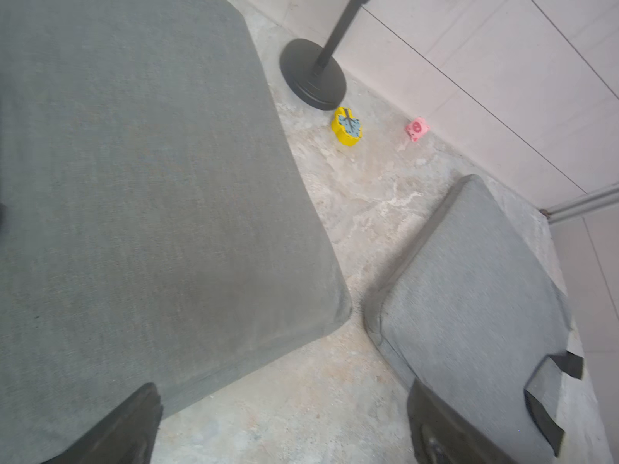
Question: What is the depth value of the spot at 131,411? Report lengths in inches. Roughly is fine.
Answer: 3 in

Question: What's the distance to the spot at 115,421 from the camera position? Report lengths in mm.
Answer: 66 mm

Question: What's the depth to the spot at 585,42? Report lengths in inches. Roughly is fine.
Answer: 17 in

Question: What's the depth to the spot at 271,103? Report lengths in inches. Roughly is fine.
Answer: 13 in

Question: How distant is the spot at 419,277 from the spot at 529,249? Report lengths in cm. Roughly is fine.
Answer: 34 cm

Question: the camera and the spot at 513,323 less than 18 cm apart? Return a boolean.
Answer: False

